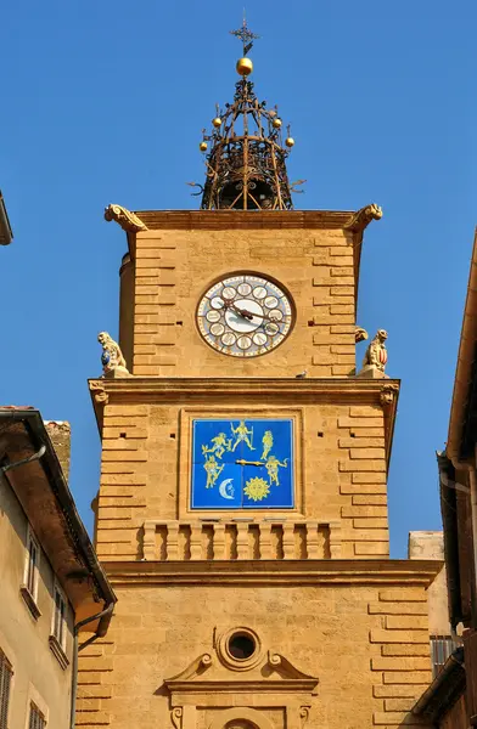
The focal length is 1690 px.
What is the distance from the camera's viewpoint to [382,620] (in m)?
28.5

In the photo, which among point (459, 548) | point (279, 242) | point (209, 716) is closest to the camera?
point (459, 548)

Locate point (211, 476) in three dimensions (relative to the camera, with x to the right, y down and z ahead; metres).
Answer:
(-0.48, 1.99, 29.97)

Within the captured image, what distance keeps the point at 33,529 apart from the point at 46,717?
2.47m

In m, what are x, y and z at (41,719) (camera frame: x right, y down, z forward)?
(-2.43, 4.39, 20.91)

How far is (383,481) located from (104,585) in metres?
8.31

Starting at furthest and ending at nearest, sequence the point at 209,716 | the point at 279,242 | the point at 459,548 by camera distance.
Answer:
the point at 279,242, the point at 209,716, the point at 459,548

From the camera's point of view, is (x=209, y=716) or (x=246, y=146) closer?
(x=209, y=716)

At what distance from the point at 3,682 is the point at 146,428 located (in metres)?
12.1

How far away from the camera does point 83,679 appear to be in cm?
2794

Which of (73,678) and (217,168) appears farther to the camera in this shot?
(217,168)

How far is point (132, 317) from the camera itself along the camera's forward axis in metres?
33.1

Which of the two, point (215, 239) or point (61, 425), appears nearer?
point (61, 425)

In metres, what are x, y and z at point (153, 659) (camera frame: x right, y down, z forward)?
(-1.41, 4.90, 28.14)

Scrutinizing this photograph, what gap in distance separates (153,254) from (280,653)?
858 cm

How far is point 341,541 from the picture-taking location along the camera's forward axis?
29359mm

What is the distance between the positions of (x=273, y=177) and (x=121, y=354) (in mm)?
6773

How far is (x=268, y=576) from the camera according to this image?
2875 cm

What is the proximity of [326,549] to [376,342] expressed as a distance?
435cm

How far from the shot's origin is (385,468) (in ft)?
99.6

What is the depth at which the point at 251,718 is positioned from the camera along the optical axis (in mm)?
27625

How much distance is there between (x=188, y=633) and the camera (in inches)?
1116

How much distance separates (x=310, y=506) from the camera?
2975 cm
